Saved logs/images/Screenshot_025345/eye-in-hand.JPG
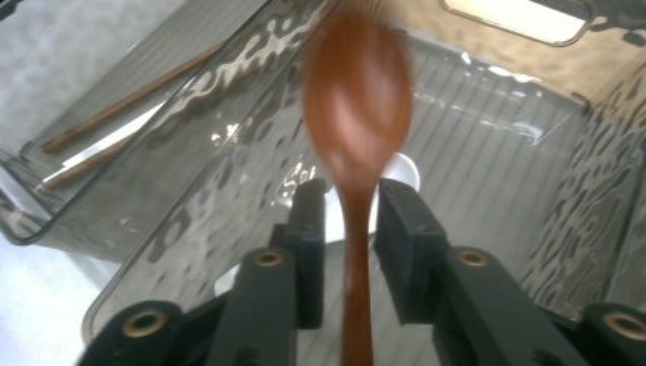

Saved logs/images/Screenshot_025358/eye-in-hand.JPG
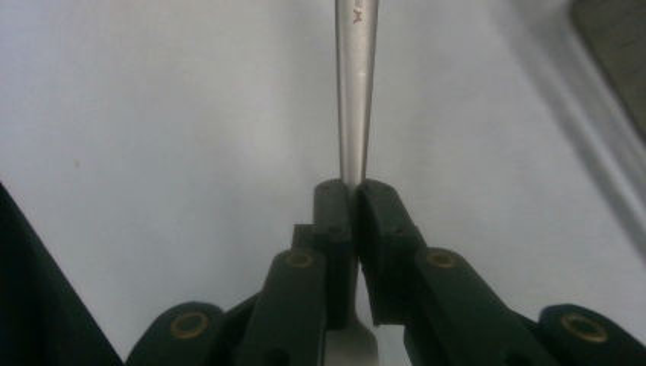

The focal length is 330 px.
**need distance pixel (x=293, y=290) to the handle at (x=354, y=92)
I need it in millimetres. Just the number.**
48

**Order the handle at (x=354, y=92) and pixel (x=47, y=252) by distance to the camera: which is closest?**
handle at (x=354, y=92)

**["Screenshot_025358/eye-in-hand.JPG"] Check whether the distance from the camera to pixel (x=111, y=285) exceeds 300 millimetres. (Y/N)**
N.

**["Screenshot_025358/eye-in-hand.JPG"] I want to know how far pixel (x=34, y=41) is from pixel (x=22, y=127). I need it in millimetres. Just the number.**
37

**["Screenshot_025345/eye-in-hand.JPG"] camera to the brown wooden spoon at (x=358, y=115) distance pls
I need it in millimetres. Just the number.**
112

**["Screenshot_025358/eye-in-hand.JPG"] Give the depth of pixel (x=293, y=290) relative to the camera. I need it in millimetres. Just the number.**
59

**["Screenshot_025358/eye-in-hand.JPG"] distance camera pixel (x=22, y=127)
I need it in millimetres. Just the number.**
142

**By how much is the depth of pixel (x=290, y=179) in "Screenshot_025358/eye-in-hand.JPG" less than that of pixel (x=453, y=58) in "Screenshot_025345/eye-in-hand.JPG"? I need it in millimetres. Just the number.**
101

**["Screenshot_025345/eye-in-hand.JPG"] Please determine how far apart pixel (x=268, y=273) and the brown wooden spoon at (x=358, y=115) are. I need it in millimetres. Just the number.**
65

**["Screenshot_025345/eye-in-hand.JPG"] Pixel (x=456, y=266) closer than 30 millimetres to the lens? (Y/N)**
N.

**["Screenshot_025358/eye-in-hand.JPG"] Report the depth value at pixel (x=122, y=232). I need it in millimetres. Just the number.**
144

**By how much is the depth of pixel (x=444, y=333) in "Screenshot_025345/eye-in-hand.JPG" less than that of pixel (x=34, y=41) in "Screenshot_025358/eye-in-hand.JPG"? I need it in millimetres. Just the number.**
69

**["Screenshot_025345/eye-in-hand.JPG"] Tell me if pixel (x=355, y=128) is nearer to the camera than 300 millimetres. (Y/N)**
Y.

